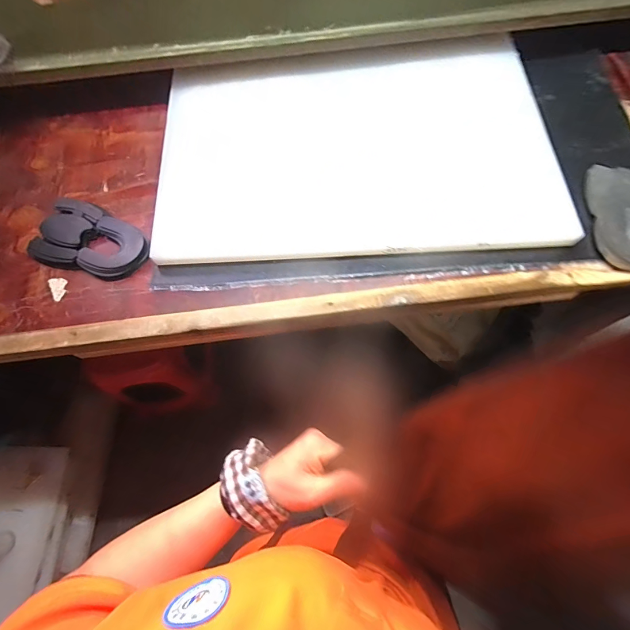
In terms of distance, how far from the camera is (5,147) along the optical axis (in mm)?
713

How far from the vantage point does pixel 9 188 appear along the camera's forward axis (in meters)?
0.662

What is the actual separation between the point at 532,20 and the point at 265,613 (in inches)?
39.54

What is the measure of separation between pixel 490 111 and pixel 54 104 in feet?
2.965

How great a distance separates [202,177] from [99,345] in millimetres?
367

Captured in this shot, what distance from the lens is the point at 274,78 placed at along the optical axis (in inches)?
28.46

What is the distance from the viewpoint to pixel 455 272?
1.841 feet

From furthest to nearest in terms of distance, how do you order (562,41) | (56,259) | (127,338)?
(562,41)
(56,259)
(127,338)

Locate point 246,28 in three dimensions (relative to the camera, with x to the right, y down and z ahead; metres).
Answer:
(-0.126, -0.526, 0.655)

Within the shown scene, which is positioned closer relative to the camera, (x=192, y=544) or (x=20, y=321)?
(x=192, y=544)

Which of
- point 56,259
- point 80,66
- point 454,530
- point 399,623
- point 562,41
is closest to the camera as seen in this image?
point 399,623

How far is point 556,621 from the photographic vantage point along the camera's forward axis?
33.5 centimetres

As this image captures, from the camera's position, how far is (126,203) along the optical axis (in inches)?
25.47

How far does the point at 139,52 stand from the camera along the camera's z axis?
0.654 meters

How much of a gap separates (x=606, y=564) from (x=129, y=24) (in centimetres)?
101.6

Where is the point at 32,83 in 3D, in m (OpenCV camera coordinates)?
(-0.552, -0.451, 0.684)

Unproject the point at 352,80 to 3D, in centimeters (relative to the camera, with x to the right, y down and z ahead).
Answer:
(7.6, -48.2, 73.1)

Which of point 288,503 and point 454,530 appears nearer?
point 288,503

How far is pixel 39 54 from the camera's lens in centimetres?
65.2

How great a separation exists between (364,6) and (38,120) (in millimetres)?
701

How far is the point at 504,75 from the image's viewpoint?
2.275ft

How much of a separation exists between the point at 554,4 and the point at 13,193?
1084mm

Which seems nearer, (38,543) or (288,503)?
(288,503)
